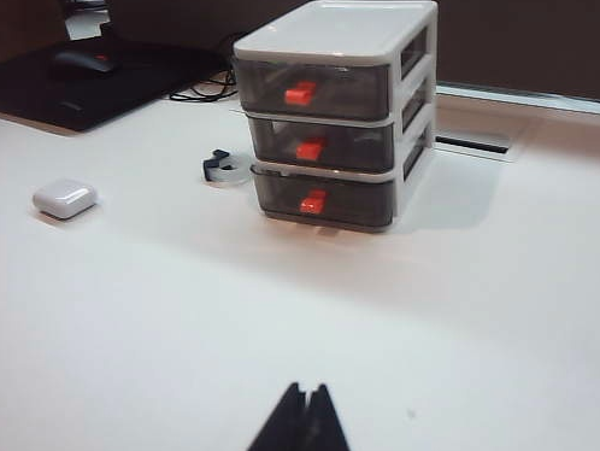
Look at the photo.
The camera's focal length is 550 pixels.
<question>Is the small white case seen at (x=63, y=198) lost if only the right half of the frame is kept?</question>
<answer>Yes</answer>
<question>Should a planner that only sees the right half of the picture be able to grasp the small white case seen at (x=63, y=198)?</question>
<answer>No</answer>
